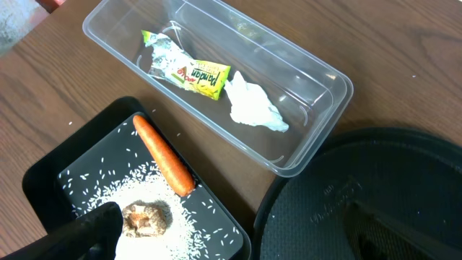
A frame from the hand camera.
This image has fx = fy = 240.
### How far are the fingers' ends from the black tray at (55, 205) (centimetres)?
about 34.2 cm

### Straight-line distance, gripper fingertips to the white tissue (centimetres)?
about 22.6 cm

### Figure out the distance from the fingertips to the carrot. In centimetres, please.
about 22.5 cm

